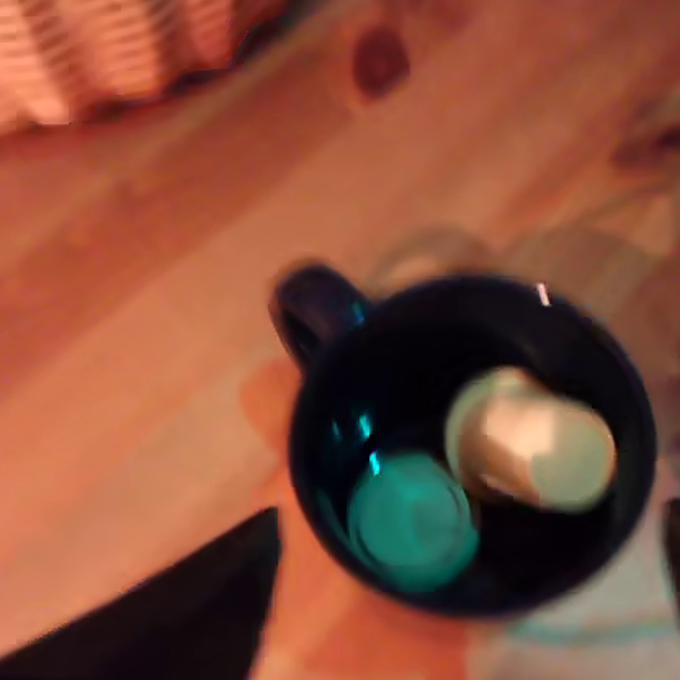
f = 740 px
To stop the cream-topped capsule seen at <535, 442> from being pushed sideways into the teal capsule seen at <414, 525>, which side of the cream-topped capsule seen at <535, 442> should a stopper go on, left or right, as the camera sees it?
Options: right | left
Answer:
left
If this photo were flipped top-to-bottom, would the cream-topped capsule seen at <535, 442> be to the left or right of the teal capsule seen at <414, 525>?
Options: right | left
Answer:
right
